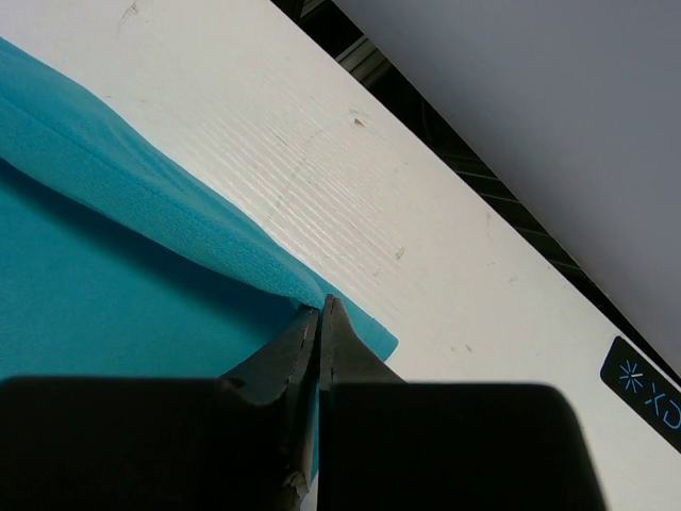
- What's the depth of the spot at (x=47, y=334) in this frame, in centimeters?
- Maybe 16.3 cm.
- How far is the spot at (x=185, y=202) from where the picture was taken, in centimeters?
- Somewhere near 16.1 cm.
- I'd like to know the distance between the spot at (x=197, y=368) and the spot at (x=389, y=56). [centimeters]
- Roughly 22.5 cm in a straight line.
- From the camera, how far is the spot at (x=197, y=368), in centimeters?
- 17.6 cm.
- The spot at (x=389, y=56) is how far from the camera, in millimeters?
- About 273 mm from the camera.
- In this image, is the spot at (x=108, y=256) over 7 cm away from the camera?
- Yes.
